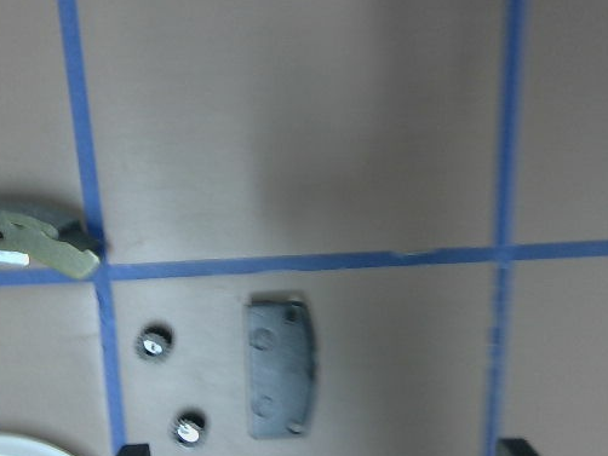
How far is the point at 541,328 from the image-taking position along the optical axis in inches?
15.81

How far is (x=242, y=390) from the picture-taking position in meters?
0.393

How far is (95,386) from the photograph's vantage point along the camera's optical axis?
1.265 ft

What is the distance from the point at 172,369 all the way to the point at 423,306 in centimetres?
18.0

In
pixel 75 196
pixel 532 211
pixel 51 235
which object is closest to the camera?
pixel 51 235

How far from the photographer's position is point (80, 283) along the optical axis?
0.370m

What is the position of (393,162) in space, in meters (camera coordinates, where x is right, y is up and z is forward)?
(0.058, 0.042, 0.370)

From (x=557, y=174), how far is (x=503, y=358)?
0.437 feet

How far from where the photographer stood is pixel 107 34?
34.4 centimetres

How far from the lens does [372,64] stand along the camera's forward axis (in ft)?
1.173

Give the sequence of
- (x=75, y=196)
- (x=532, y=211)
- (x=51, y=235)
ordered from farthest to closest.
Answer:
1. (x=532, y=211)
2. (x=75, y=196)
3. (x=51, y=235)

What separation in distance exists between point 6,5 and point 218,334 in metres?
0.246

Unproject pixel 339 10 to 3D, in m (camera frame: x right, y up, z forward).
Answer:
(0.022, 0.134, 0.351)

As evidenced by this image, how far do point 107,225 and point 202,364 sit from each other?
11.6 centimetres

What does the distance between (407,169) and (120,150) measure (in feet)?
0.611

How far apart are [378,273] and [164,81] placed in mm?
188

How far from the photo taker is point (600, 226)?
0.390m

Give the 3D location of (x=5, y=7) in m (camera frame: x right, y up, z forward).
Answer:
(-0.182, 0.134, 0.337)

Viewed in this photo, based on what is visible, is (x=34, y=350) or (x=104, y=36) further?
(x=34, y=350)

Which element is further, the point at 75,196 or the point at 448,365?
the point at 448,365

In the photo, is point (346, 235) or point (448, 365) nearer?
point (346, 235)

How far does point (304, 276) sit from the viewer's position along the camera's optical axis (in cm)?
37.9

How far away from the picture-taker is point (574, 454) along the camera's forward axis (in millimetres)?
424
